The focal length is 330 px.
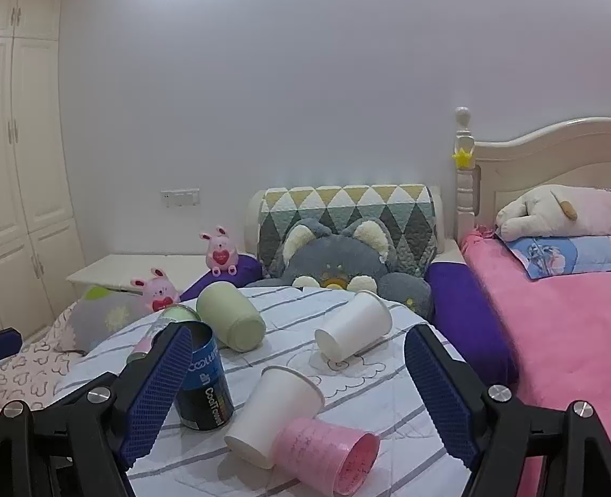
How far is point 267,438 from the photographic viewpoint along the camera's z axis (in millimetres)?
246

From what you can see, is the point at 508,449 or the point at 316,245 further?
the point at 316,245

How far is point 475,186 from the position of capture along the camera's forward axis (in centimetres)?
117.6

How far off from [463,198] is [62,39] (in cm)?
251.6

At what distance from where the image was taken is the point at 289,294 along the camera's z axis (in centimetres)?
61.3

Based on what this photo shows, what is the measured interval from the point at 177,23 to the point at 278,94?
668mm

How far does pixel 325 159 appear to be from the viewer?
1.301 metres

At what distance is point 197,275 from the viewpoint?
1396 millimetres

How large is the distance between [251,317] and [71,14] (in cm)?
234.0

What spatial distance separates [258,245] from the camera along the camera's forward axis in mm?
1267

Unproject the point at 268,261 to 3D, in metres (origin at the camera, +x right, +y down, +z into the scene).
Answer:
(-0.141, 0.049, 1.244)

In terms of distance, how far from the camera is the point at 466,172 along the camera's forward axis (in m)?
1.145

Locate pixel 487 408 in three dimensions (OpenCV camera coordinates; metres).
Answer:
(0.049, 0.042, 0.070)

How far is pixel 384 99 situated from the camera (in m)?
1.161

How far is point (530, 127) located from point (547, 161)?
0.504ft

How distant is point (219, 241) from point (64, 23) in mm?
1961

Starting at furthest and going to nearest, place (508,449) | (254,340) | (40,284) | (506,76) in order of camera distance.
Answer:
(40,284)
(506,76)
(254,340)
(508,449)

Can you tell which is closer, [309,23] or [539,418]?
[539,418]

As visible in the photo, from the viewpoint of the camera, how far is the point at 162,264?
1.545 m

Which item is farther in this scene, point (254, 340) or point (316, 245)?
point (316, 245)

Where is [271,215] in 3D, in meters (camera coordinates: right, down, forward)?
(-0.128, -0.124, 1.256)

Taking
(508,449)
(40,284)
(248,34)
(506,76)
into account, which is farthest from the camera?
(40,284)

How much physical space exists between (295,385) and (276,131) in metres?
1.194
